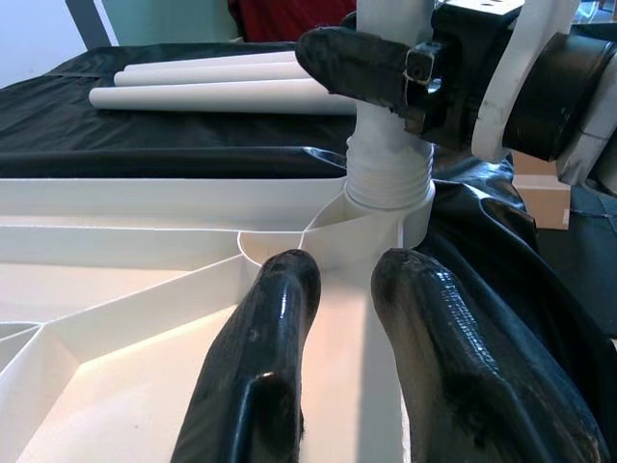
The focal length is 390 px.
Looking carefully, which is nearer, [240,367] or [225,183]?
[240,367]

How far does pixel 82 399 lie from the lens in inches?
6.97

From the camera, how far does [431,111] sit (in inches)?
6.33

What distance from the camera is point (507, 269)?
0.222 metres

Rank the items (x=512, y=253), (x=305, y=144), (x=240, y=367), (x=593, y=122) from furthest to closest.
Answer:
(x=305, y=144) > (x=512, y=253) > (x=593, y=122) > (x=240, y=367)

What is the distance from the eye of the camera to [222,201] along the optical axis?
0.274 metres

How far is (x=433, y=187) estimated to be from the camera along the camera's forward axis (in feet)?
0.783

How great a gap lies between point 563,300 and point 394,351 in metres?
0.156

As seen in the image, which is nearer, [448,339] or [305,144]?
[448,339]

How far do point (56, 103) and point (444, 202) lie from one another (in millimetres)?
512

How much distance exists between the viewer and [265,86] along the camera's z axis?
0.408 metres

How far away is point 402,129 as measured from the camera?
0.637 ft

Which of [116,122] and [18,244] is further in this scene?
[116,122]

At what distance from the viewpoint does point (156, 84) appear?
1.564 ft

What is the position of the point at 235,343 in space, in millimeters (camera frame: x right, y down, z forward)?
(-13, 18, 65)

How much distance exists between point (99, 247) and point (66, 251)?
0.091 feet

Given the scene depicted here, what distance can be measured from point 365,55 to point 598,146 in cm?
9.4

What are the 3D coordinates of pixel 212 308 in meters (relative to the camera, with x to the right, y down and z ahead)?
(-0.053, 0.039, 0.204)

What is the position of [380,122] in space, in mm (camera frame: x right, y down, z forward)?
(33, -55, 195)

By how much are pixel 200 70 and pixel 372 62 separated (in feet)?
1.159

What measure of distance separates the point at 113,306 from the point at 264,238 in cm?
8.1

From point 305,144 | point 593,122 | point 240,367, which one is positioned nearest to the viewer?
point 240,367

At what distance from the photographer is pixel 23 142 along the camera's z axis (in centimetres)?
41.9
